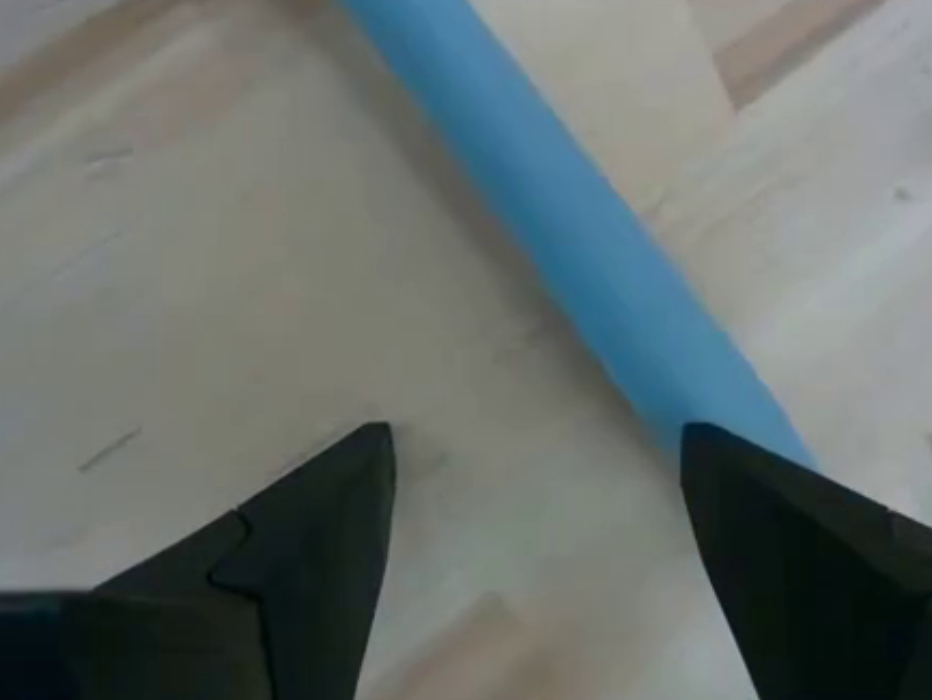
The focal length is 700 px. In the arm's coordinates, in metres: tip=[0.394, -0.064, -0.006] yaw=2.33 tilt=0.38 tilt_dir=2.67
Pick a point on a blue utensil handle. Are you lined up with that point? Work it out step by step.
Blue utensil handle: pixel (537, 184)
Going straight down, the gripper lands at: (542, 451)
Offset right in the picture ≈ -0.011 m
Offset up in the picture ≈ 0.041 m
Picture right, in the arm's axes = (cos(yaw), sin(yaw)) = (cos(2.33), sin(2.33)) = (-0.688, 0.725)
Picture up, in the arm's axes = (-sin(yaw), cos(yaw)) = (-0.725, -0.688)
Move = offset right × picture right + offset up × picture up = -0.011 × (-0.688, 0.725) + 0.041 × (-0.725, -0.688) = (-0.022, -0.036) m
Target = tip + move = (0.394, -0.064) + (-0.022, -0.036) = (0.372, -0.100) m
Length of the move = √((-0.022)² + (-0.036)²) = 0.042 m
Lined up (within 0.02 m)? 0.042 ≥ 0.02, so no
